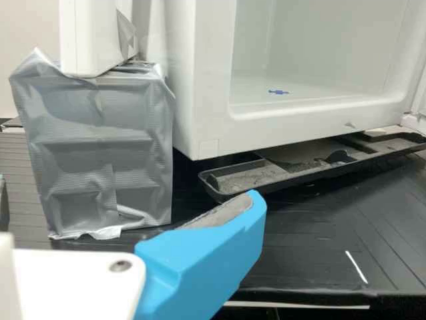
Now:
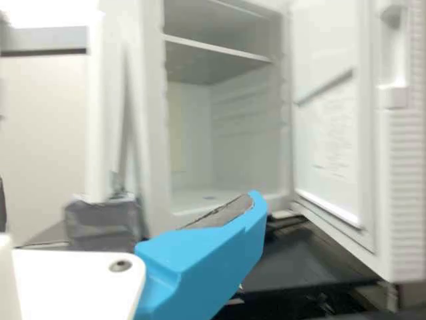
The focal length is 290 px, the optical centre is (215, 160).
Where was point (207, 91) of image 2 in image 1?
out of view
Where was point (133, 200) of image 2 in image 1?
[161, 79]
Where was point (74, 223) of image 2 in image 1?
[38, 113]
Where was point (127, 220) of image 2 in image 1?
[148, 118]
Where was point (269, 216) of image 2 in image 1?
[363, 132]
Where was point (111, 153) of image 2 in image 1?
out of view
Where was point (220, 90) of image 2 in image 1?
out of view
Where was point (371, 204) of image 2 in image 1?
out of view
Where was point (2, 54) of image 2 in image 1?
out of view
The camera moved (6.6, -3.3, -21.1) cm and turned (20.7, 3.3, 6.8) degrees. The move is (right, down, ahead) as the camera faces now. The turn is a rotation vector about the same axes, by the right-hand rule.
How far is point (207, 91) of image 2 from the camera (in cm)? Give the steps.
In image 1: out of view, so can't triangulate
Depth by eye ≈ 83.4 cm
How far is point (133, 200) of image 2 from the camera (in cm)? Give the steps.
In image 1: (161, 79)
Lens distortion: small
With the camera's turn undone = (161, 79) rotated by (-20.7, -3.3, -6.8) degrees = (142, 193)
Disparity in x = 142 - 133 = 9 px, too small to triangulate
Depth by eye ≈ 40.5 cm
